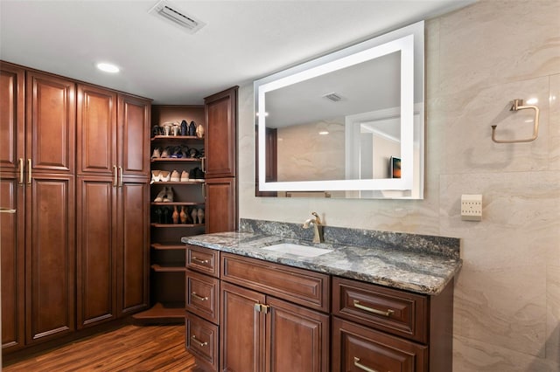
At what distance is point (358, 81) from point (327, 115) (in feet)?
0.97

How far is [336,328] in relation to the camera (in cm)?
138

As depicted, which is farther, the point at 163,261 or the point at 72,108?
the point at 163,261

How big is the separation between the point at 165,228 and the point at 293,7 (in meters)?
2.65

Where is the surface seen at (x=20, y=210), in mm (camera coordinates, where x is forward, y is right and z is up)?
(2264, -1979, -184)

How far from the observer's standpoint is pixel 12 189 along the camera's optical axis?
2.22 metres

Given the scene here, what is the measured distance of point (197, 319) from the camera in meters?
2.11

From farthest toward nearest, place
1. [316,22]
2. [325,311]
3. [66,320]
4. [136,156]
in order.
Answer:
[136,156] → [66,320] → [316,22] → [325,311]

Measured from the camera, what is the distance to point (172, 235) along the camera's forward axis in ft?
11.0

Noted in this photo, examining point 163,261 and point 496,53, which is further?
point 163,261

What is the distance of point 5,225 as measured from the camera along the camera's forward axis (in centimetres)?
218

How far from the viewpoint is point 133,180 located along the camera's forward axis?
2.95 m

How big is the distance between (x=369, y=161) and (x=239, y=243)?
1029 millimetres

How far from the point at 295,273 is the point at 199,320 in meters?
0.98

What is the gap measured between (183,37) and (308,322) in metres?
1.80

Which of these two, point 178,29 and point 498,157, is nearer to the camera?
point 498,157

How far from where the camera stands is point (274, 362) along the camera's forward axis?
1.64 m

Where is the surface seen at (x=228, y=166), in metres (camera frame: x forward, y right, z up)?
(2.75, -0.47, 0.18)

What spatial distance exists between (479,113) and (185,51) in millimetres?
1814

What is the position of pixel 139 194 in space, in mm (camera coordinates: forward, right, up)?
(3006, -1423, -84)

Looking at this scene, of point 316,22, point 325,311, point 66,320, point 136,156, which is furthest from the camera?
point 136,156

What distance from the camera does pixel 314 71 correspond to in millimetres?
2107

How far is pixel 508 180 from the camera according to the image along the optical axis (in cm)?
141
